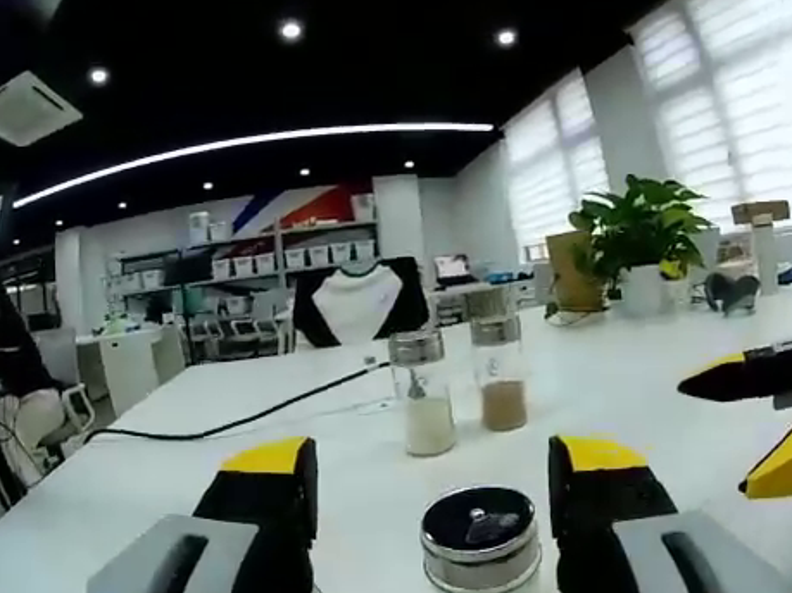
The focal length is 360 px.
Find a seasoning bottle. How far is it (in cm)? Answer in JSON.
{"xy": [418, 349], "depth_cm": 33.1}
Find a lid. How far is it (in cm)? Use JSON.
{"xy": [480, 524], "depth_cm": 10.6}
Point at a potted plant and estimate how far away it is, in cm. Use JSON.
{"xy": [641, 228], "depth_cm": 76.9}
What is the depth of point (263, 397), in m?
0.58
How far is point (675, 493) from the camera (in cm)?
18.6
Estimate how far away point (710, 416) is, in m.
0.27
